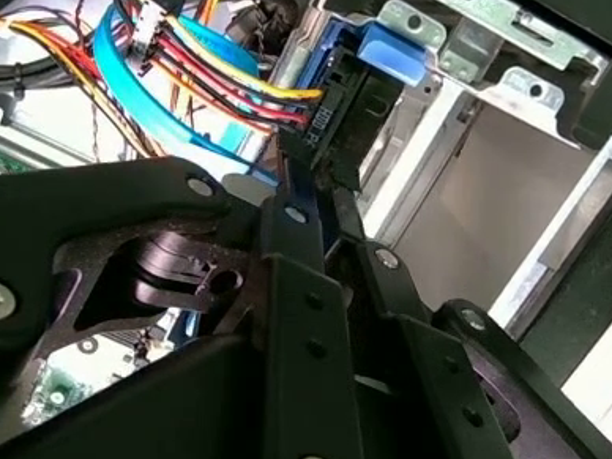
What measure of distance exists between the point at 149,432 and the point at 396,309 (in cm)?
5.7

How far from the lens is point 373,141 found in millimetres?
168

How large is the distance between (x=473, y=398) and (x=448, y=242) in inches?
7.41

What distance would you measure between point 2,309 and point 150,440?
0.022 m

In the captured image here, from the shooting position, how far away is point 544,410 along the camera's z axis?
0.104 m

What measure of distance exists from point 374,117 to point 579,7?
0.053 metres

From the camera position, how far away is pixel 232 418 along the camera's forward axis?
7.5 centimetres

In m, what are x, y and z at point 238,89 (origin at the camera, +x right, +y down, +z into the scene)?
(-0.017, -0.036, 0.157)

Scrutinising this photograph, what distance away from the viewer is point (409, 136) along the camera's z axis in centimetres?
17.0

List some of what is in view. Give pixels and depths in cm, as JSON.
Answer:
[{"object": "disk", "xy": [349, 108], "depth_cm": 16.4}]

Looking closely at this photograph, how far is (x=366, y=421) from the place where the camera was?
0.284ft

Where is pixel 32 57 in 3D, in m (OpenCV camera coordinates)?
(-0.133, -0.083, 0.293)

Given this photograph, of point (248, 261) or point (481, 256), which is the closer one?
point (248, 261)

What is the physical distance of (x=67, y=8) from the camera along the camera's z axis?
28.7cm

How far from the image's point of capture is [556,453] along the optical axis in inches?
3.90

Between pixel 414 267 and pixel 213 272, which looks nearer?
pixel 213 272

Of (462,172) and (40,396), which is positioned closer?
(462,172)

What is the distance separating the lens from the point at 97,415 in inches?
2.63
